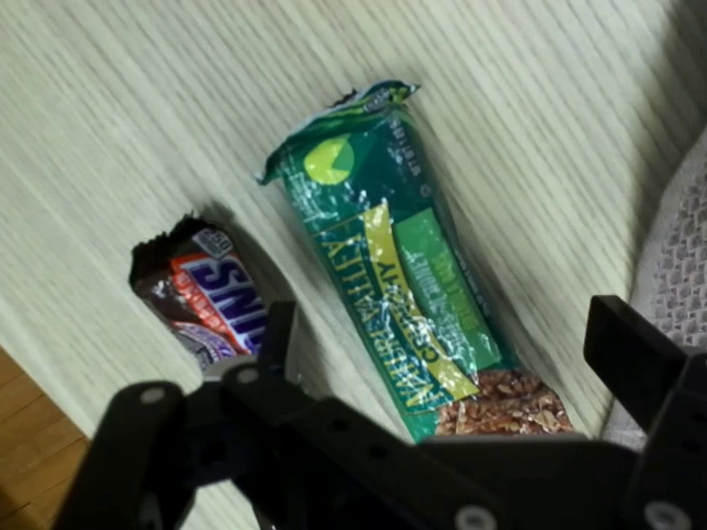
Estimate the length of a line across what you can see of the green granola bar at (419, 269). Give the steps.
Actual size ~ 9.0 cm
Edge pixels: (324, 112), (481, 370)
Size in the image = sqrt((481 - 324)**2 + (370 - 112)**2) = 302 px
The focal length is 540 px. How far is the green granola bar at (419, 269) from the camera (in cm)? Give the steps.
Distance = focal length * actual size / size in the image = 540 * 9.0 / 302 = 16.1 cm
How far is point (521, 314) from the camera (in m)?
0.183
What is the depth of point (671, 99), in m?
0.160
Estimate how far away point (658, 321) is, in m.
0.177
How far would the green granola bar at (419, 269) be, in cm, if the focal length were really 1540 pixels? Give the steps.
Distance = focal length * actual size / size in the image = 1540 * 9.0 / 302 = 45.9 cm
